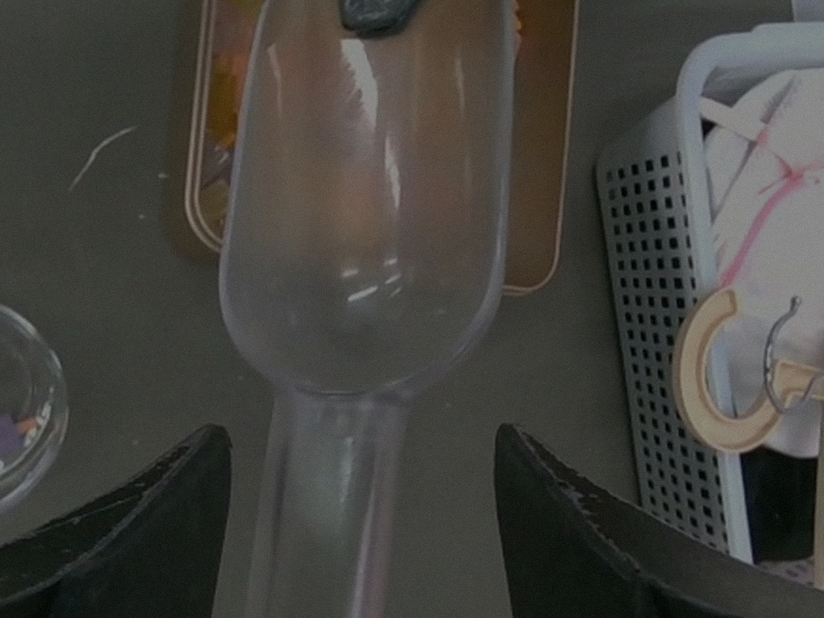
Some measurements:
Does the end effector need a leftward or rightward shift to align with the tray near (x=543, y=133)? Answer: Right
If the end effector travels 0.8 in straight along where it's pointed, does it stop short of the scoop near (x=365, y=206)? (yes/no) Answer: Yes
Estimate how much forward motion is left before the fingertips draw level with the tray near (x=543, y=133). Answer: 10.0 in
